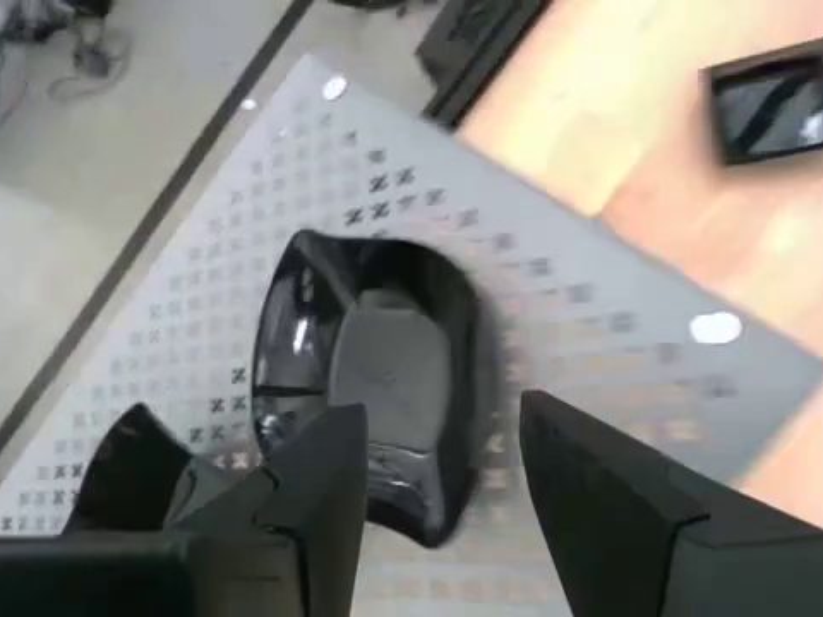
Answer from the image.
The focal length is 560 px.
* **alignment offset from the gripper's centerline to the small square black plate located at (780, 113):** 20.3 centimetres to the right, 5.6 centimetres up.
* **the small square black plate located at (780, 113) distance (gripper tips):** 30.5 centimetres.
